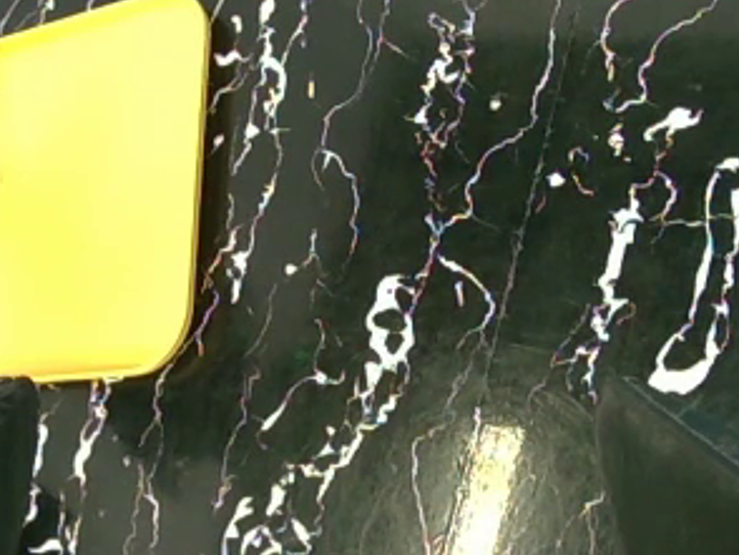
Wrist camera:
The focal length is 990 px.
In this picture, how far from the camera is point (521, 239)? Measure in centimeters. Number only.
43.5
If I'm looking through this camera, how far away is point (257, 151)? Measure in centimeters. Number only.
51.2
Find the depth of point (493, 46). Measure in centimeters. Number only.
46.4
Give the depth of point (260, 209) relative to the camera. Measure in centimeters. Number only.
50.3
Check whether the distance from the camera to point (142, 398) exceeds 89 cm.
No
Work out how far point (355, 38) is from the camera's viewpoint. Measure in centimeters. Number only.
50.1
